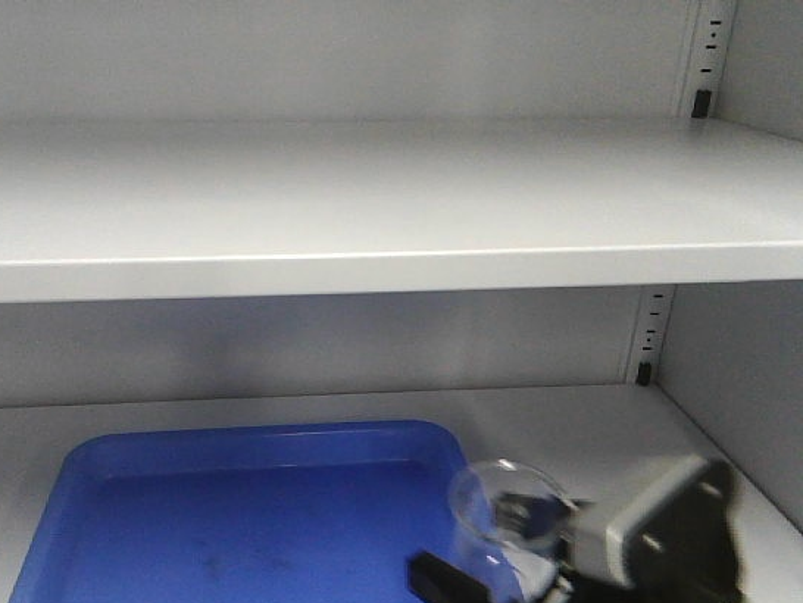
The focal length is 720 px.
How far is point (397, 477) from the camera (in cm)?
63.0
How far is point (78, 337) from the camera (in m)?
0.723
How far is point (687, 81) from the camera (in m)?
0.655
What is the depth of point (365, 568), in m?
0.531
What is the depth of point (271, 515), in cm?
58.3
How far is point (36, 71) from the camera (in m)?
0.614
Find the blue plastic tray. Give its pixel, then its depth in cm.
(271, 561), 53.8 cm
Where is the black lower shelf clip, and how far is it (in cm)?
(644, 368), 78.1 cm
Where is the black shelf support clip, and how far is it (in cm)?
(703, 99), 65.6 cm
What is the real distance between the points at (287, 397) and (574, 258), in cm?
46.4
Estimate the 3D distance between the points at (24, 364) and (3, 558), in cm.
24.4
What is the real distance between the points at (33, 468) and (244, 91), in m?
0.384
